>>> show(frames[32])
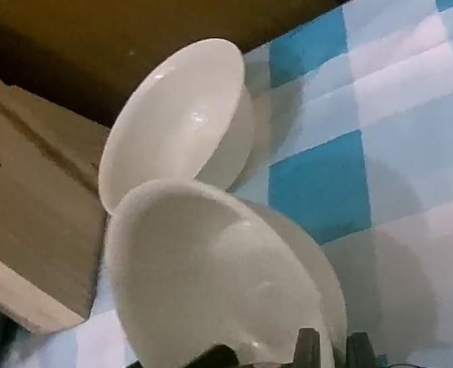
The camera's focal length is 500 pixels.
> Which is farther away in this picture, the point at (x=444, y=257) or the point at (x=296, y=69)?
point at (x=296, y=69)
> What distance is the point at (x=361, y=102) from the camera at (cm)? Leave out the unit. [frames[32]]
24.7
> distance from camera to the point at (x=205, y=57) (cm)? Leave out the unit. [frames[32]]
29.4
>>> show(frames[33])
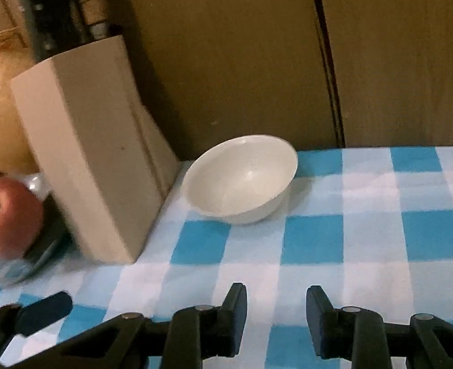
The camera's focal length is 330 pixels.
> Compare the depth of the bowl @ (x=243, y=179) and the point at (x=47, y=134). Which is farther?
bowl @ (x=243, y=179)
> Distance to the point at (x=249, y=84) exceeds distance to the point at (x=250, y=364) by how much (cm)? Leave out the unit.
13.7
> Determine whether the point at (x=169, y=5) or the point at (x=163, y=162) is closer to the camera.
point at (x=169, y=5)
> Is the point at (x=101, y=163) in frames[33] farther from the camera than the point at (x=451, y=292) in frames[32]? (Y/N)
Y
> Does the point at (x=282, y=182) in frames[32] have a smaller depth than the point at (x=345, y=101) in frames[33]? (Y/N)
Y
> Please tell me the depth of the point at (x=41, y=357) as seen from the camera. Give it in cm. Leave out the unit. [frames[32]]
35.3
